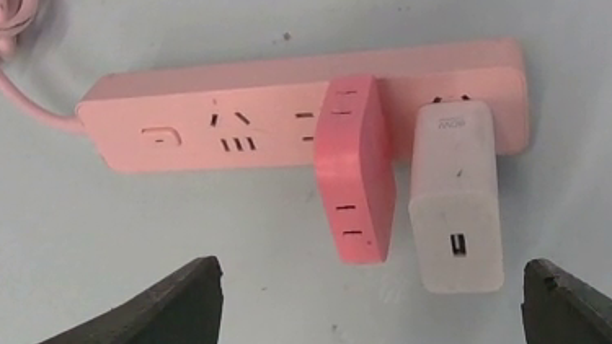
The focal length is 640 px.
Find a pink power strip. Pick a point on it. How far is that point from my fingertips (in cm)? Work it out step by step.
Where the fingertips would meet: at (371, 270), depth ~ 14.9 cm
Pink power strip: at (222, 116), depth ~ 28.4 cm
Ahead = object depth - fingertip depth = 28.4 - 14.9 = 13.5 cm
Right of the fingertips ~ -6.7 cm
Down from the fingertips ~ -5.3 cm
Distance = sqrt(ahead**2 + right**2 + down**2) = sqrt(13.5**2 + (-6.7)**2 + (-5.3)**2) = 16.0 cm
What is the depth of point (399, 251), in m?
0.298
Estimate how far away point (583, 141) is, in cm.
28.3
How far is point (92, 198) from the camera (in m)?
0.337
